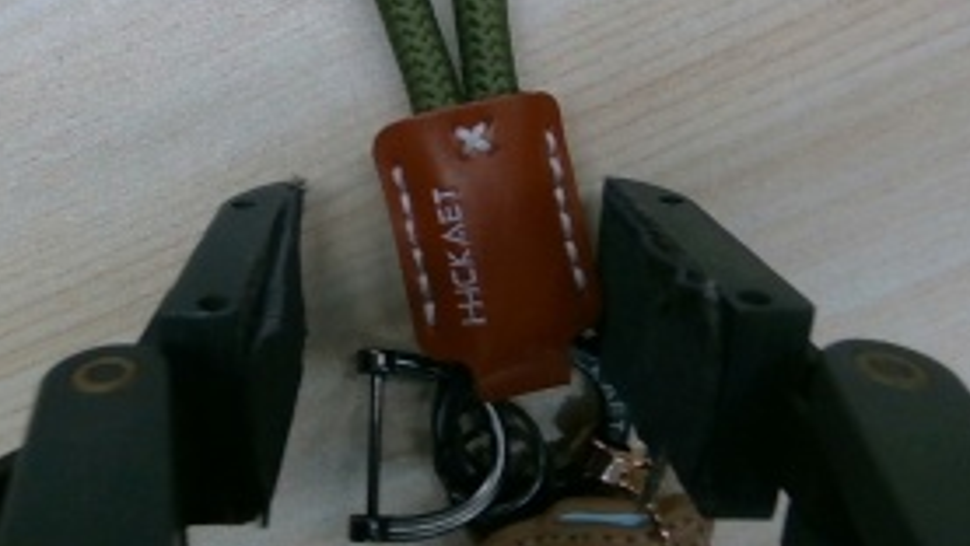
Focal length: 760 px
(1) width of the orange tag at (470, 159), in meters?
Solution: Looks like 0.02 m.
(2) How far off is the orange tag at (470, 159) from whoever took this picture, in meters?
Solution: 0.09 m from the camera.
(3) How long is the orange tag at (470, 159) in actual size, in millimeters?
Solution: 36 mm.
